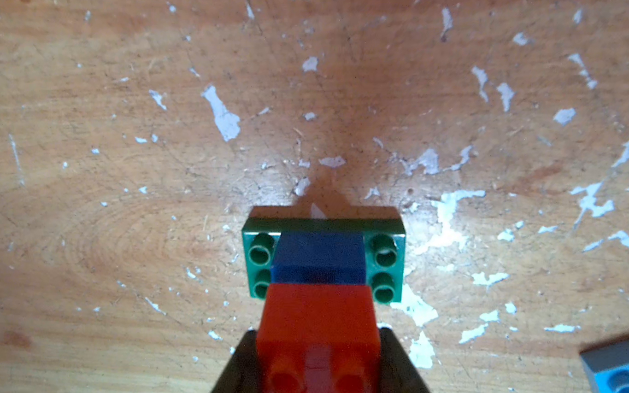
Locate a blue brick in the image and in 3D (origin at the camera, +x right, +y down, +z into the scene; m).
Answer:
(319, 255), at (0.002, 0.018, 0.105)

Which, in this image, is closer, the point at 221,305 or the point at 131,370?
the point at 221,305

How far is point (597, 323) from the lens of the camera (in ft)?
0.45

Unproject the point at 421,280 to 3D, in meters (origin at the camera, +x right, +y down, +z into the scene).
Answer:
(0.047, 0.033, 0.137)

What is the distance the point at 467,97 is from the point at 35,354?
0.25 metres

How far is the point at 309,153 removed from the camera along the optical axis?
118 mm

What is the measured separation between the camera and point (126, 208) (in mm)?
136

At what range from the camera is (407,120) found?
10.9 centimetres

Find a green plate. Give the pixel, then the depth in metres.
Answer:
[386,263], 0.121 metres

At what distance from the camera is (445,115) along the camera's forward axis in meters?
0.11

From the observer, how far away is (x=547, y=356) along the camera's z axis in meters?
0.15

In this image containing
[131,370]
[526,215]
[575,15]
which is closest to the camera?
[575,15]

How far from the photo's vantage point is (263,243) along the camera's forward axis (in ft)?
0.40

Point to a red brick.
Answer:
(319, 311)

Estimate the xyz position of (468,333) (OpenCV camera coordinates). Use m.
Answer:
(0.071, 0.058, 0.147)

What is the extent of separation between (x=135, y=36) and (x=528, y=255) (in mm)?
169

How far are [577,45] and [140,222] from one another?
17.6cm

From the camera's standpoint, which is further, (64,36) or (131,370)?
(131,370)

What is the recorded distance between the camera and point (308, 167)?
120mm

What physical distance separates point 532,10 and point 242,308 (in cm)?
15.9
